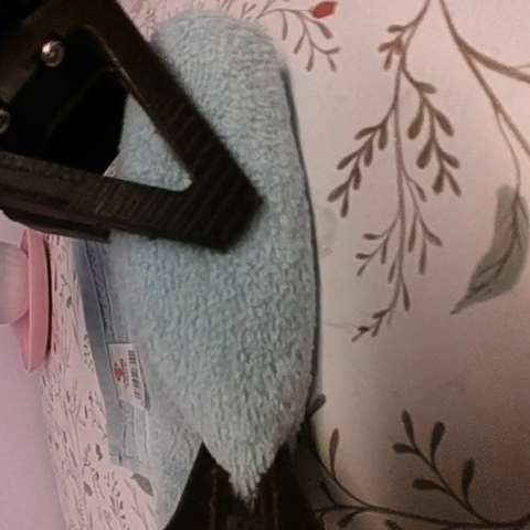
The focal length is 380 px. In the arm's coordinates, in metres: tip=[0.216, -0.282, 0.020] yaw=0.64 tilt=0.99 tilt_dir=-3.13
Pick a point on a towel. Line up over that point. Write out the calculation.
Towel: pixel (205, 334)
Where the gripper would land: (292, 433)
Gap right in the picture: about 0.003 m
Gap up in the picture: about 0.035 m
Picture right, in the arm's axes = (cos(yaw), sin(yaw)) = (cos(0.64), sin(0.64)) = (0.802, 0.597)
Picture up, in the arm's axes = (-sin(yaw), cos(yaw)) = (-0.597, 0.802)
Move = gap right * picture right + gap up * picture up = 0.003 * (0.802, 0.597) + 0.035 * (-0.597, 0.802) = (-0.018, 0.030) m
Target = tip + move = (0.216, -0.282) + (-0.018, 0.030) = (0.198, -0.252) m
Distance to move = sqrt((-0.018)^2 + 0.030^2) = 0.035 m
Lined up to begin with (within 0.02 m)? 0.035 >= 0.02, so no
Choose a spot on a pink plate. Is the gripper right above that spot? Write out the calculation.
Pink plate: pixel (33, 325)
Where the gripper would land: (292, 433)
Gap right in the picture: about -0.376 m
Gap up in the picture: about -0.002 m
Picture right, in the arm's axes = (cos(yaw), sin(yaw)) = (cos(0.64), sin(0.64)) = (0.802, 0.597)
Picture up, in the arm's axes = (-sin(yaw), cos(yaw)) = (-0.597, 0.802)
Move = gap right * picture right + gap up * picture up = -0.376 * (0.802, 0.597) + (-0.002) * (-0.597, 0.802) = (-0.300, -0.226) m
Target = tip + move = (0.216, -0.282) + (-0.300, -0.226) = (-0.084, -0.508) m
Distance to move = sqrt((-0.300)^2 + (-0.226)^2) = 0.376 m
Lined up (within 0.02 m)? 0.376 >= 0.02, so no
